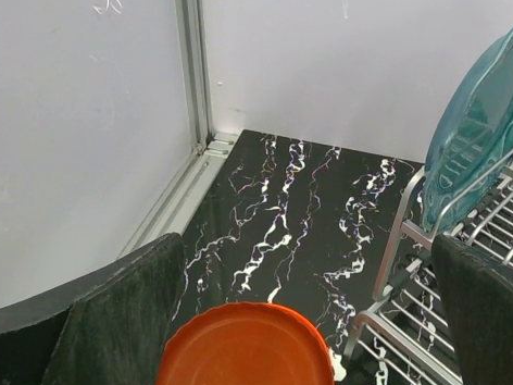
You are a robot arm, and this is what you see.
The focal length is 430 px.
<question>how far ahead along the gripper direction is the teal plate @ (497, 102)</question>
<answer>20.4 cm.</answer>
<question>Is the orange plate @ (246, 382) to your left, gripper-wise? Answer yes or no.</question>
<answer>Yes.</answer>
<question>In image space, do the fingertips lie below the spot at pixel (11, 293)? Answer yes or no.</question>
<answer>No.</answer>
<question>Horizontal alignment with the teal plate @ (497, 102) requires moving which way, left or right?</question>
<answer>Right.</answer>
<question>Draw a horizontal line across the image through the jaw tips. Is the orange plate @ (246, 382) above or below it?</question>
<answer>Below.</answer>
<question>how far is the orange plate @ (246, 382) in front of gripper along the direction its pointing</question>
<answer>4.7 cm.</answer>
